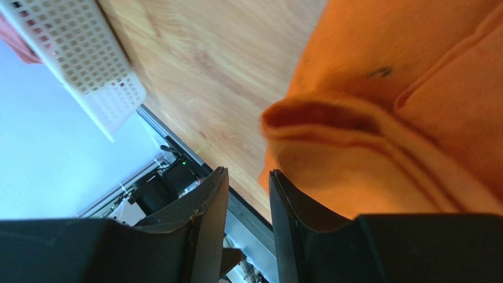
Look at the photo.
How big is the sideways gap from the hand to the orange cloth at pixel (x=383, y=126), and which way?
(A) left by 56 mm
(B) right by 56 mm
(B) right by 56 mm

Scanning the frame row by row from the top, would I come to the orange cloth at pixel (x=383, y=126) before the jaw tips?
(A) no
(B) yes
(B) yes

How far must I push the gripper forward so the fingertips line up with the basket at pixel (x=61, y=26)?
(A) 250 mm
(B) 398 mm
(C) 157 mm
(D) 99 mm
(A) 250 mm

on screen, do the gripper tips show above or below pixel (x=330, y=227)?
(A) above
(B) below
(A) above

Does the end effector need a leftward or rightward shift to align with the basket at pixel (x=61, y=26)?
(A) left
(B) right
(A) left

